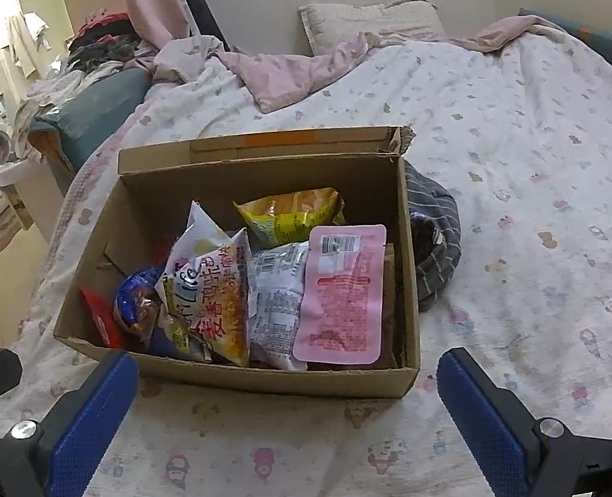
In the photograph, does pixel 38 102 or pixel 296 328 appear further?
pixel 38 102

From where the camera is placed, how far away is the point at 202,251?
0.244 meters

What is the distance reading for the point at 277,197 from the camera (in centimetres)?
32.9

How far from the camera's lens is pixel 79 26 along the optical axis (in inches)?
49.02

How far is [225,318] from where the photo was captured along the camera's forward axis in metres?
0.244

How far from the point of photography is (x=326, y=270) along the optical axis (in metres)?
0.270

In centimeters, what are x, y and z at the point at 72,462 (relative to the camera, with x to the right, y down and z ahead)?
(-5.4, 5.1, 6.1)

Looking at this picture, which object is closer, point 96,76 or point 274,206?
point 274,206

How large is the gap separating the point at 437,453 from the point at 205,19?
1.329 meters

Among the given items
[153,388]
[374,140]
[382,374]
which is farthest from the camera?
[374,140]

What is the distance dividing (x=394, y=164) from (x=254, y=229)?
13.4 centimetres

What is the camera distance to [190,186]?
0.346 m

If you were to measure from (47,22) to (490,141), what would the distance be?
11.673 ft

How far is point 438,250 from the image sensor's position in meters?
0.317

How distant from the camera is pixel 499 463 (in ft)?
0.220

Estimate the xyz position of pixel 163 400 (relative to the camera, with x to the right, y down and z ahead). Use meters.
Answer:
(-0.125, 0.136, 0.286)

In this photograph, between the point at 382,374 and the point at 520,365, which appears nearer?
the point at 382,374

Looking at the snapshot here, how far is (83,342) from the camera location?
9.50 inches

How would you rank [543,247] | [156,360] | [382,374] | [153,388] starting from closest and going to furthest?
[382,374] < [156,360] < [153,388] < [543,247]

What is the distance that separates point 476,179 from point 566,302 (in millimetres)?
233

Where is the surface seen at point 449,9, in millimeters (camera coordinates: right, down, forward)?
(714, -1157, 1393)

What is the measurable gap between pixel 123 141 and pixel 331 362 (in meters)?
0.540

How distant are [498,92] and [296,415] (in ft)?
2.660
